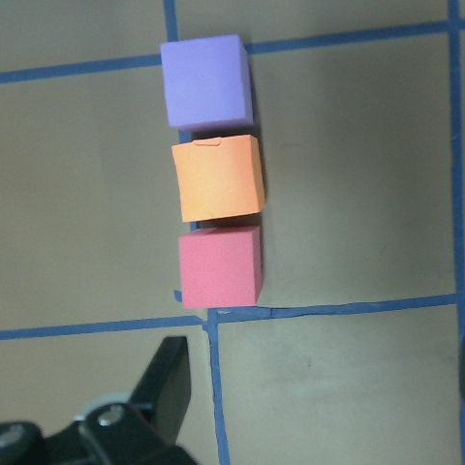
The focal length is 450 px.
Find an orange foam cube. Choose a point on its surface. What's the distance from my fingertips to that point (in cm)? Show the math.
Where the fingertips would meet: pixel (325, 341), depth ≈ 15.9 cm
Orange foam cube: pixel (217, 177), depth ≈ 34.8 cm
Forward = object depth - fingertip depth = 34.8 - 15.9 = 18.9 cm
Right of the fingertips ≈ -6.9 cm
Down from the fingertips ≈ -8.0 cm
Distance = √(forward² + right² + down²) = √(18.9² + (-6.9)² + (-8.0)²) = 21.7 cm
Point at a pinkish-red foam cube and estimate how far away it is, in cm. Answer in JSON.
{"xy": [221, 264], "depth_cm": 36.0}
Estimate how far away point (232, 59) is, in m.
0.33
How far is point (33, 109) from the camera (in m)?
0.40
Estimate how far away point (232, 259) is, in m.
0.36
